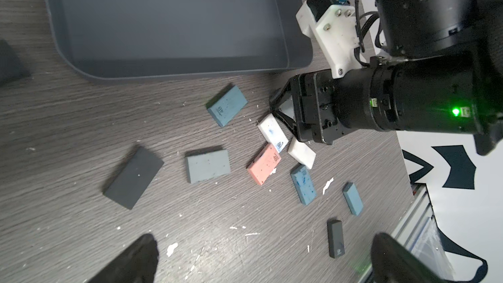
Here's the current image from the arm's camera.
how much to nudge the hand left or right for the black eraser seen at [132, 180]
About 108 mm to the left, I think.
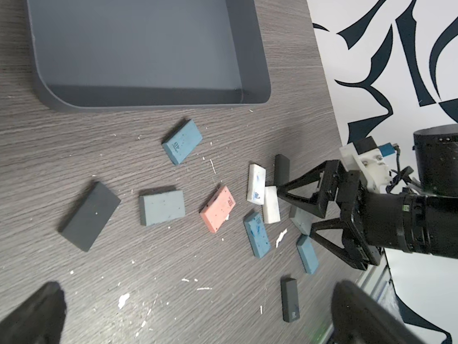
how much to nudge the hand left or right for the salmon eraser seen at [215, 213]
About 24 mm to the right, I think.
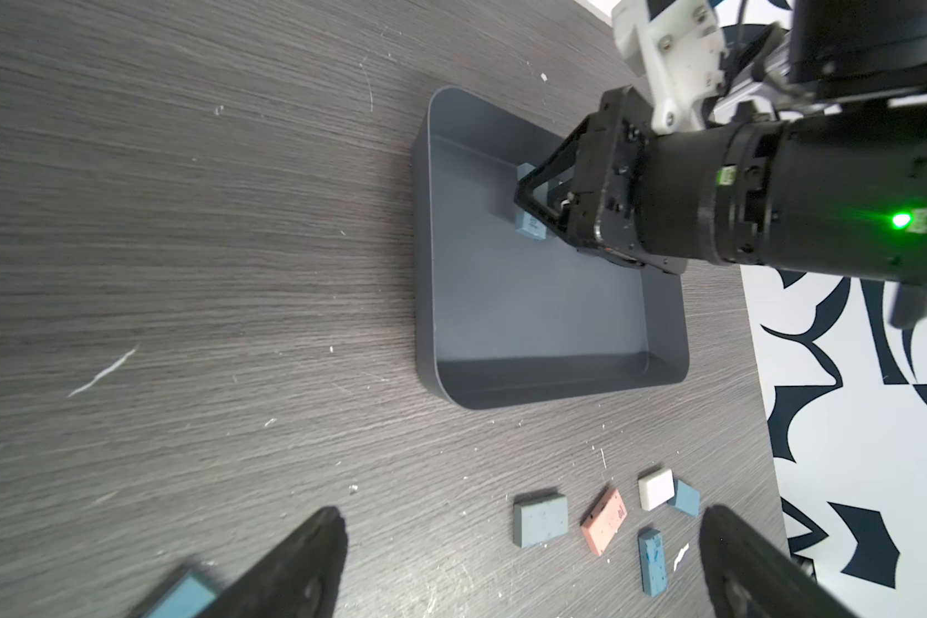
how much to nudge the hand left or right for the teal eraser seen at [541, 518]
About 18 mm to the right, I think.
